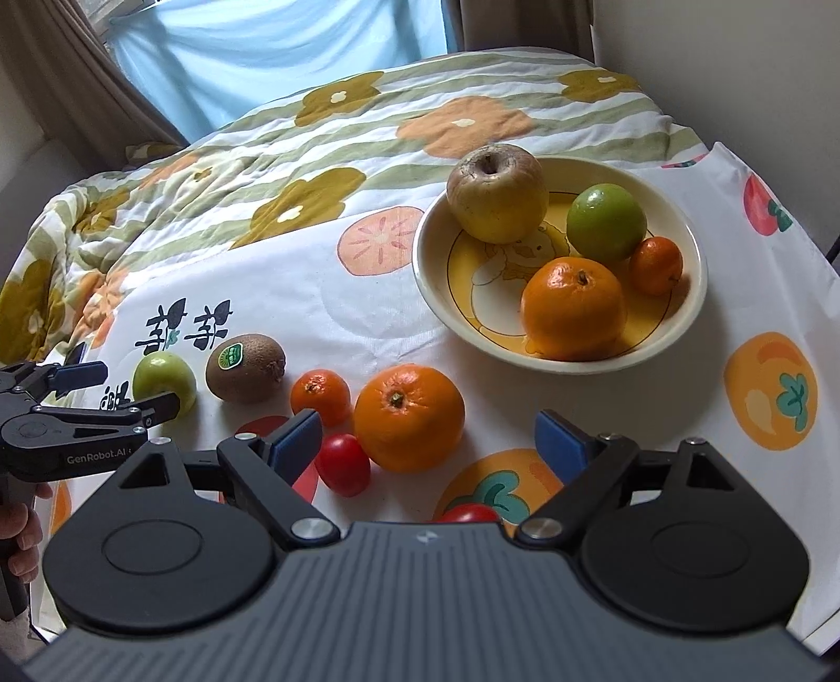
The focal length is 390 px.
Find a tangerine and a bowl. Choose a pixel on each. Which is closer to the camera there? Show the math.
Tangerine: pixel (409, 411), depth ≈ 18.3 cm
Bowl: pixel (471, 283), depth ≈ 26.8 cm
Depths: 18.3 < 26.8
Answer: tangerine
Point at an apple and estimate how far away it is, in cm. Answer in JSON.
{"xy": [497, 192], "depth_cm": 23.4}
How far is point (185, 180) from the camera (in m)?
0.90
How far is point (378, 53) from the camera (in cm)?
124.3
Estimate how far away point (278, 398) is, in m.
0.25
